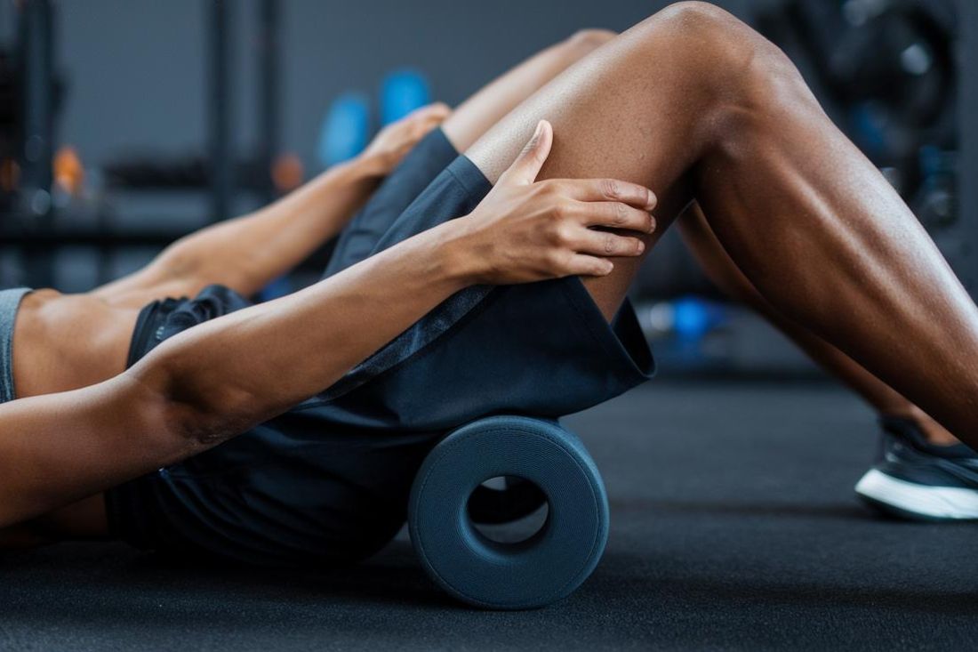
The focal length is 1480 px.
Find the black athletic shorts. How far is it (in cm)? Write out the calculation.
Location: (380, 401)
Opposite edges: (142, 546), (576, 280)
Apparent size = sqrt((576 - 142)**2 + (546 - 280)**2) = 509 px
Real size ~ 38.2 cm
Depth = focal length * real size / apparent size = 1480 * 38.2 / 509 = 111.1 cm
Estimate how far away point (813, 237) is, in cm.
103.4
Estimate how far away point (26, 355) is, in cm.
116.0
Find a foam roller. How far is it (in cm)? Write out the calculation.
Location: (522, 559)
Opposite edges: (409, 524), (606, 504)
Apparent size = sqrt((606 - 409)**2 + (524 - 504)**2) = 198 px
Real size ~ 14.3 cm
Depth = focal length * real size / apparent size = 1480 * 14.3 / 198 = 106.9 cm
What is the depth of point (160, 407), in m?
1.02
